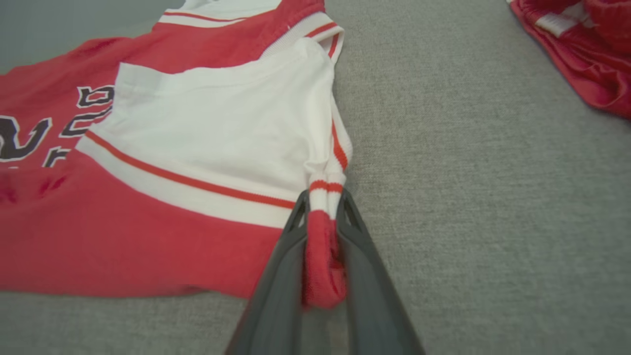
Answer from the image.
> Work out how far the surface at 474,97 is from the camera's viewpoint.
13.3 centimeters
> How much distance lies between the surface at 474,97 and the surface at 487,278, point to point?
9.7 centimeters
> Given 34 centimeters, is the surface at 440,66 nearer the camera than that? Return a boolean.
True
